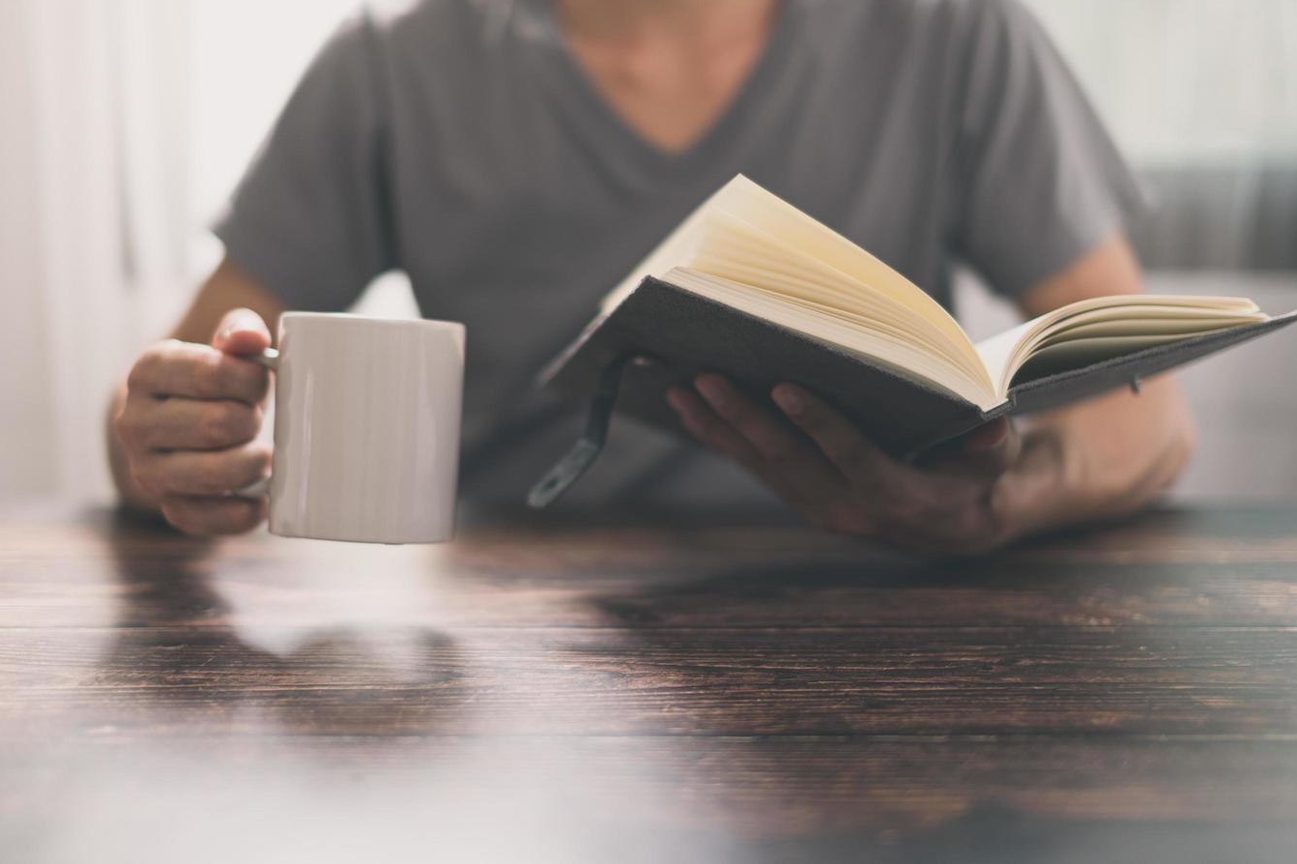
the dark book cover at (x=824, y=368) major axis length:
30 cm
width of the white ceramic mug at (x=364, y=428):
8 cm
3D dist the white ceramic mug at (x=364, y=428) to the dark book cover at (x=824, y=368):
19 cm
